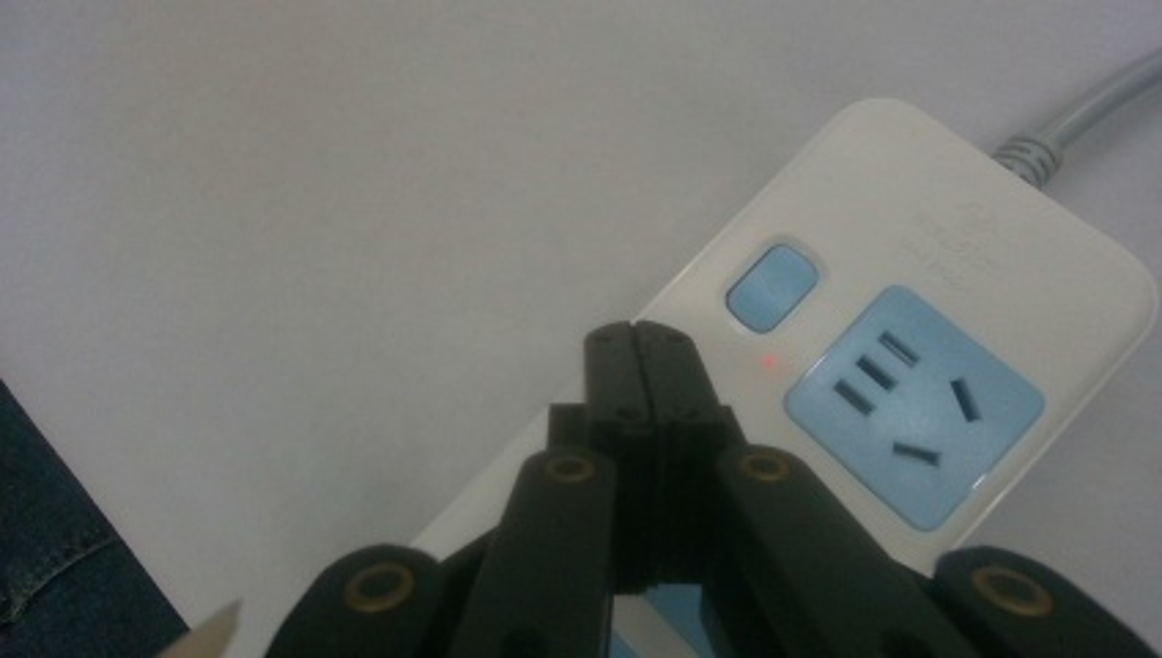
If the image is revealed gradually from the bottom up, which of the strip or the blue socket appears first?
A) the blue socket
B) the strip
A
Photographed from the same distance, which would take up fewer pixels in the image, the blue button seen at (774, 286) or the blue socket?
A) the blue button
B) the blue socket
A
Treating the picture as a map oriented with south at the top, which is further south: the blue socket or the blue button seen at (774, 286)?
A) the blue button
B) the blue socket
A
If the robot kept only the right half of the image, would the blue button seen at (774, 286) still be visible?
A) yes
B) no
A
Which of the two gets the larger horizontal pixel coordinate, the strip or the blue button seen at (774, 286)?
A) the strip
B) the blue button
A
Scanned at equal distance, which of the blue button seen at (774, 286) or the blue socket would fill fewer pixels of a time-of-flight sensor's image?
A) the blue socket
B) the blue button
B
